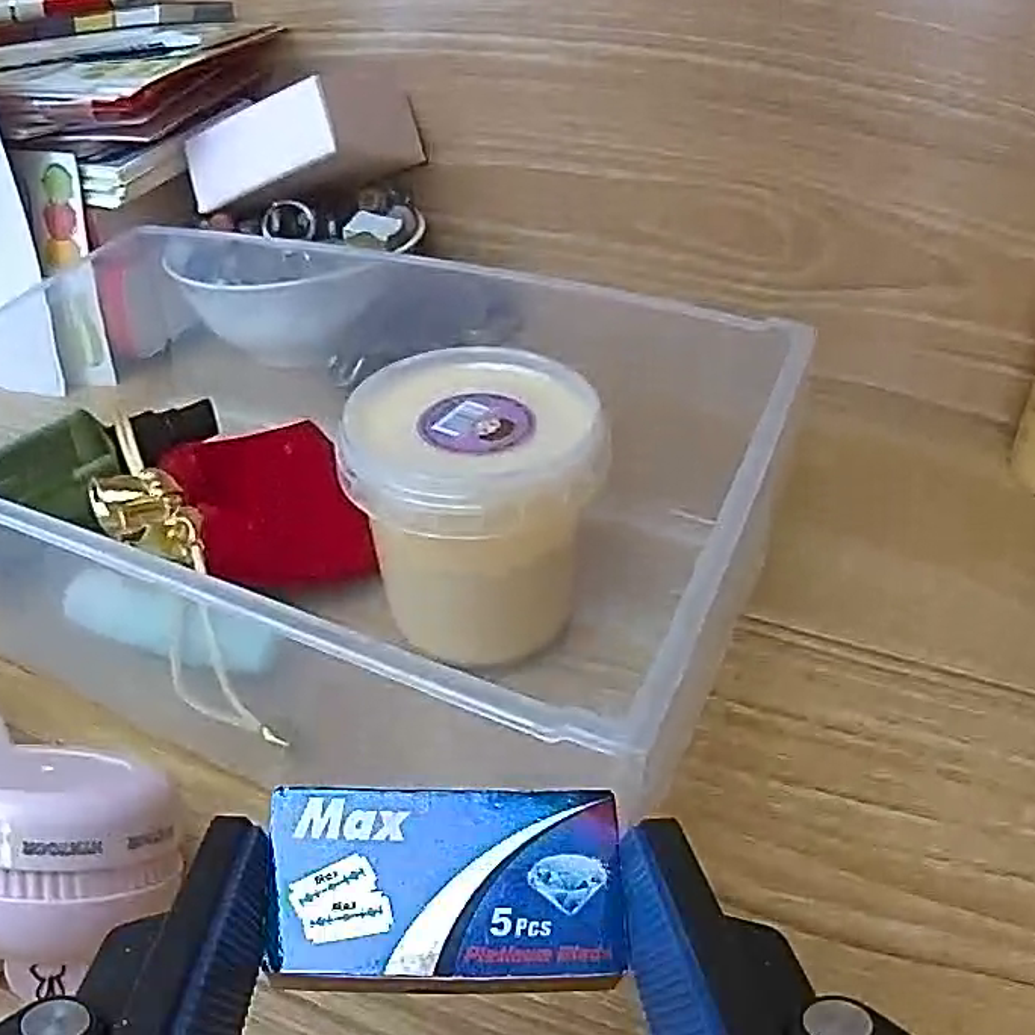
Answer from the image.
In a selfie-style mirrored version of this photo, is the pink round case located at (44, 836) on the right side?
yes
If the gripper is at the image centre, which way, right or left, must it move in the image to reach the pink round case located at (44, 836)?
left
